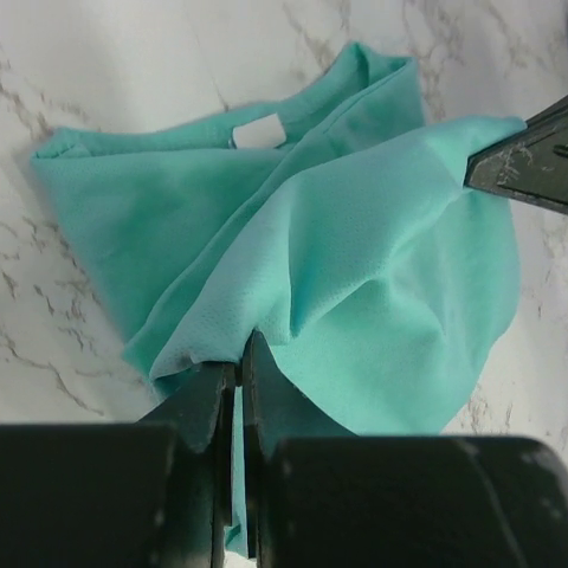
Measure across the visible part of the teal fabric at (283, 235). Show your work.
Actual size ≈ 21.1 cm
Opposite edges: (63, 230), (514, 242)
Apparent size = √((514 - 63)² + (242 - 230)²) = 451 px
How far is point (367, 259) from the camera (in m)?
0.15
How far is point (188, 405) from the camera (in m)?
0.09
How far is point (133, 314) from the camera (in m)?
0.19
